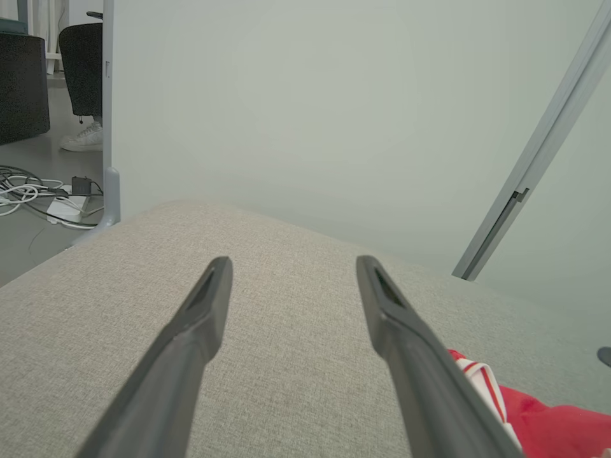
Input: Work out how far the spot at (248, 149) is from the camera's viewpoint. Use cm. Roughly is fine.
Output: About 76cm
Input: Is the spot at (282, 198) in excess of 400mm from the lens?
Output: Yes
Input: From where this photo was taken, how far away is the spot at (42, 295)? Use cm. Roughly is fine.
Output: About 27cm
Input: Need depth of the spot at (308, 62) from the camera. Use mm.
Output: About 671mm
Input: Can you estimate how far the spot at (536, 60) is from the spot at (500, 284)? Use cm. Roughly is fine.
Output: About 51cm
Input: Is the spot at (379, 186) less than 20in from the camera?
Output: No
